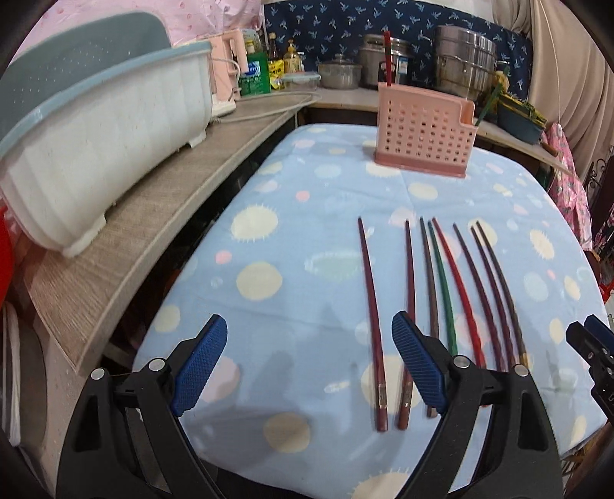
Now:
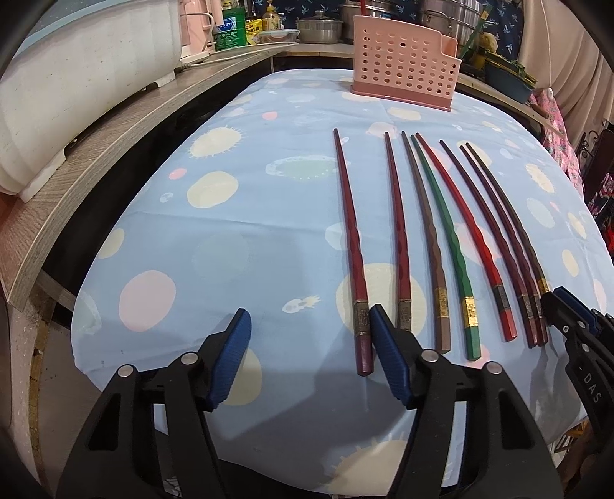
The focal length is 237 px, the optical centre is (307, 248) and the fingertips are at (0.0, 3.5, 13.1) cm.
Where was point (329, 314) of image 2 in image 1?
[356, 394]
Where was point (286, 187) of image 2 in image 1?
[323, 285]
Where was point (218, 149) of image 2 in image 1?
[258, 234]
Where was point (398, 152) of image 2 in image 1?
[416, 244]
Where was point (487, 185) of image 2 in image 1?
[489, 269]
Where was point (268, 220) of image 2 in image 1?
[309, 318]
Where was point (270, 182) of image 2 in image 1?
[309, 280]
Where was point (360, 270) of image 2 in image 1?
[381, 360]
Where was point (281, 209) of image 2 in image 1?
[319, 308]
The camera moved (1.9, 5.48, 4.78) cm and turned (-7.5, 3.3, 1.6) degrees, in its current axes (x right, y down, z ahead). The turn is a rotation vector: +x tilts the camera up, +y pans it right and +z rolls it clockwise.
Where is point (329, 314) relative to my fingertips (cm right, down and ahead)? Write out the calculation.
Same point in image 1: (356, 394)
Lens distortion: too large to triangulate
Depth ≈ 12.3 cm
Right of the camera = (x − centre x) × depth / focal length = (329 − 307) × 12.3 / 237 = 1.1 cm
Down from the camera = (y − centre y) × depth / focal length = (314 − 248) × 12.3 / 237 = 3.4 cm
Offset = (right, down, depth) − fingertips = (1.1, 3.4, 12.3) − (0.0, 3.5, 13.1) = (1.1, -0.1, -0.8) cm
If I closed now, would that point be between the fingertips? yes
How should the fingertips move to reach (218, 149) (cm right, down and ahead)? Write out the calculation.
Same point in image 1: (258, 234)
Lens distortion: too large to triangulate
Depth ≈ 22.6 cm
Right of the camera ≈ -9.7 cm
Down from the camera ≈ -10.7 cm
Offset = (right, down, depth) − fingertips = (-9.7, -10.7, 22.6) − (0.0, 3.5, 13.1) = (-9.7, -14.2, 9.5) cm
If I closed now, would that point be between the fingertips? no
